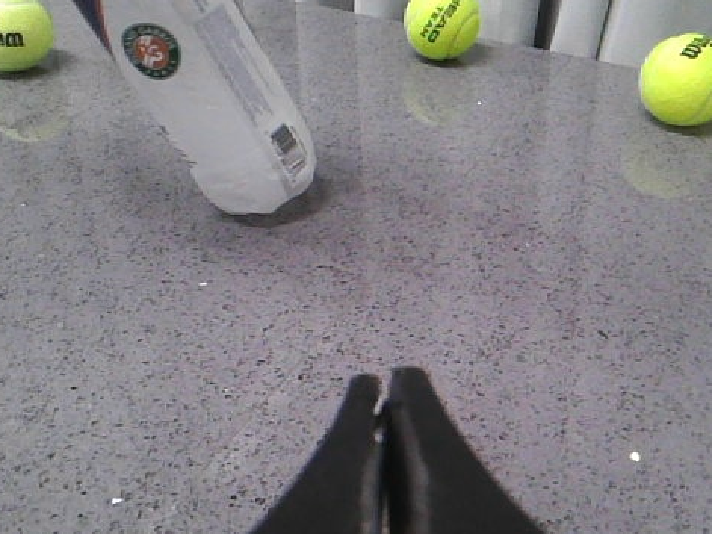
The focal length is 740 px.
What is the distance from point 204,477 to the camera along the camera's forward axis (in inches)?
12.27

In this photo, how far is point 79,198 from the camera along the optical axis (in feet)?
1.569

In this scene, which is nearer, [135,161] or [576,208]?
[576,208]

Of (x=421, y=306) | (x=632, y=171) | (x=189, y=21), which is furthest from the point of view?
(x=632, y=171)

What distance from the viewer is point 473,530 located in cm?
7.2

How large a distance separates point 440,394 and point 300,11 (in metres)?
0.541

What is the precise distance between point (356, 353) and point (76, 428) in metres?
0.128

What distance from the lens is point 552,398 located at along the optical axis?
343 mm

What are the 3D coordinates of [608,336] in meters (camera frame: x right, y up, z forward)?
(0.128, -0.035, 0.375)

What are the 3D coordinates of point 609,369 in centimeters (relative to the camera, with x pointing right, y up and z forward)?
(12.2, -4.9, 35.7)

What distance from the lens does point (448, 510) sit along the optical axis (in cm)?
7.6

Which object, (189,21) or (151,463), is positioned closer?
(151,463)

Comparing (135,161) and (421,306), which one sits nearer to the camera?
(421,306)

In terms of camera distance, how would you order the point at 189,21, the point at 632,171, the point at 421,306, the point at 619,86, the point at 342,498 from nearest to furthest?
1. the point at 342,498
2. the point at 189,21
3. the point at 421,306
4. the point at 632,171
5. the point at 619,86

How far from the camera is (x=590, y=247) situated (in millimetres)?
435

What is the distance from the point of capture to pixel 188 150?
1.349 ft

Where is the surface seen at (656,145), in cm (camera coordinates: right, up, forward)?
(22.1, 8.9, 53.6)

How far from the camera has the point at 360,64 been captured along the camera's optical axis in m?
0.655

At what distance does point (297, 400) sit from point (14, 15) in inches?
17.19

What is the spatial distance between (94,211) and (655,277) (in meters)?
0.335

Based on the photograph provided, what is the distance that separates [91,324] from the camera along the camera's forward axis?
385mm

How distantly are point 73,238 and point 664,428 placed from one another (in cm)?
33.4

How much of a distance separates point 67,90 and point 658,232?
0.464 m
